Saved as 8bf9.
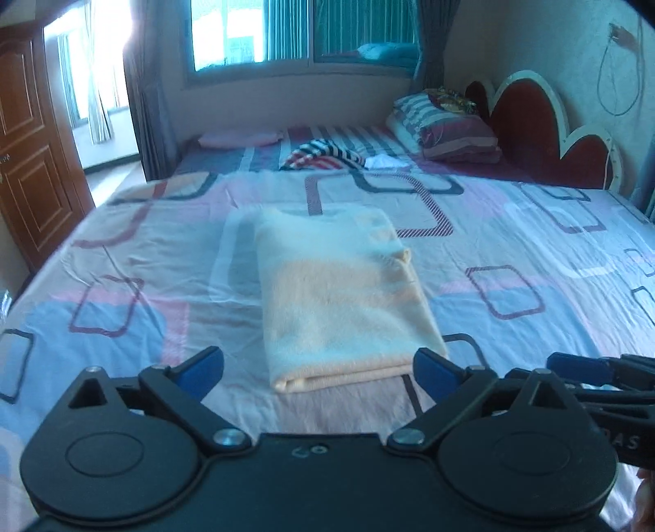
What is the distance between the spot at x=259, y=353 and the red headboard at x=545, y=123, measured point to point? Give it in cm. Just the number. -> 171.4
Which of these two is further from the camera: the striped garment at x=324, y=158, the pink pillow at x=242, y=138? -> pink pillow
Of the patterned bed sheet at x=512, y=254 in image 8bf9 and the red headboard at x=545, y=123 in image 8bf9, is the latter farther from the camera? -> yes
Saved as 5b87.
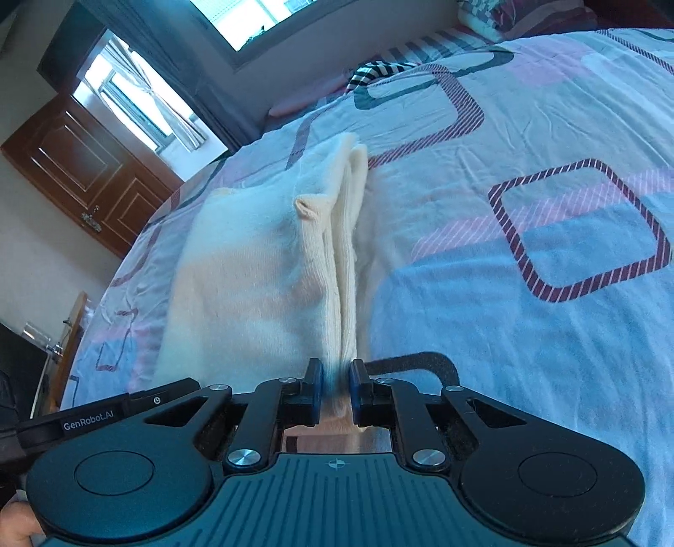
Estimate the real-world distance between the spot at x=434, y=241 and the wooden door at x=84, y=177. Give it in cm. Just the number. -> 247.7
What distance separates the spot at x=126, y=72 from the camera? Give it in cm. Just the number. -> 235.3
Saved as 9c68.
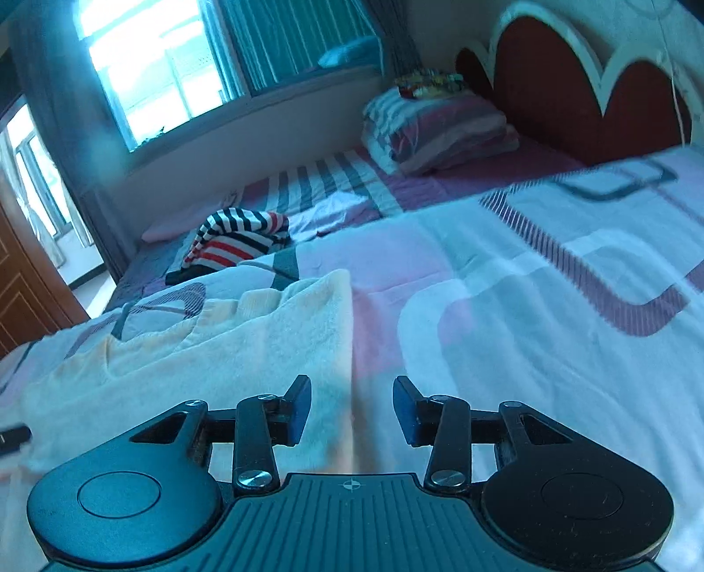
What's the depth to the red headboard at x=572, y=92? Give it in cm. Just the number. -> 73.7
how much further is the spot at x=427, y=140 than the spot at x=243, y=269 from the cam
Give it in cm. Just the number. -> 68.7
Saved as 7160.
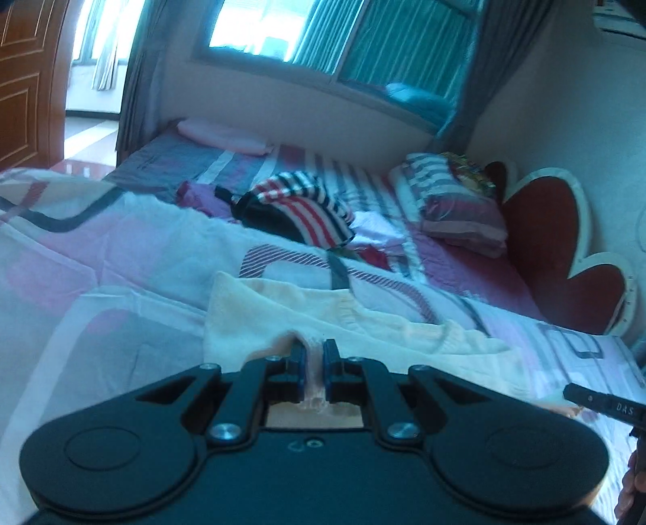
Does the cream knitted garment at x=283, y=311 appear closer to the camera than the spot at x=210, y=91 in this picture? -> yes
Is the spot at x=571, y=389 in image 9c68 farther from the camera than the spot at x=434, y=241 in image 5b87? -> no
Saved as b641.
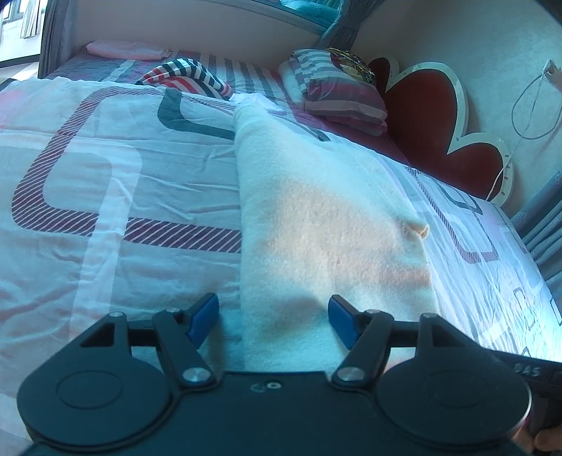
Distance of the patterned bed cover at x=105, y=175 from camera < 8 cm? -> no
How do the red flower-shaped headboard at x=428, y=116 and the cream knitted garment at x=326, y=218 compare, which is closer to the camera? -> cream knitted garment
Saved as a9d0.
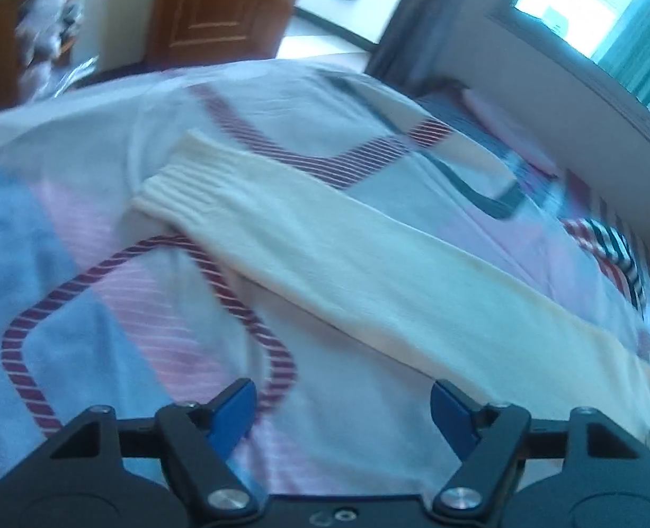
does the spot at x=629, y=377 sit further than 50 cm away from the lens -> no
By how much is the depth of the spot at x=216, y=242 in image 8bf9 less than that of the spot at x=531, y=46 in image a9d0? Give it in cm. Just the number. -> 87.2
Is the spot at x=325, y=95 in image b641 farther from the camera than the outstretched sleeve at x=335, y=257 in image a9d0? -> yes
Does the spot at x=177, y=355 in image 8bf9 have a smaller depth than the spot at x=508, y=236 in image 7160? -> yes
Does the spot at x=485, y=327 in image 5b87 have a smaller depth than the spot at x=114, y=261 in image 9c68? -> yes
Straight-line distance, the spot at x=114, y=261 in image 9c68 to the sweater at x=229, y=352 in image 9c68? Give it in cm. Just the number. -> 182.0
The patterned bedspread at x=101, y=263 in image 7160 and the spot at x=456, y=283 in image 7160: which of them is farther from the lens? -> spot at x=456, y=283 in image 7160
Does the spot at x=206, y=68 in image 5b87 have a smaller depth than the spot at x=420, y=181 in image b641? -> no
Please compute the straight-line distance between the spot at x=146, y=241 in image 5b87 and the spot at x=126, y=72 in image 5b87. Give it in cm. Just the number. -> 364.6
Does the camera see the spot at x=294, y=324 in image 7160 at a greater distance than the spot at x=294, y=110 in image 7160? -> no
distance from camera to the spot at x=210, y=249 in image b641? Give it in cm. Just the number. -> 17.6
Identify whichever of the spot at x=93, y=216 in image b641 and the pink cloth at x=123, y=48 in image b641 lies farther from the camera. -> pink cloth at x=123, y=48 in image b641
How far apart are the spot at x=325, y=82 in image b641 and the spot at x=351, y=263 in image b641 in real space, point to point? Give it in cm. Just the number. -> 124.1
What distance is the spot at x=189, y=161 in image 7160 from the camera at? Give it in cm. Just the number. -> 108.2
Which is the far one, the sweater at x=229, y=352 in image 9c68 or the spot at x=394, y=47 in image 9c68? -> spot at x=394, y=47 in image 9c68
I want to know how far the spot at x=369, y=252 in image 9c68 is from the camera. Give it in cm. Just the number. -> 30.0
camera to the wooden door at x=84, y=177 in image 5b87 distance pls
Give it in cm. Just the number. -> 161.1
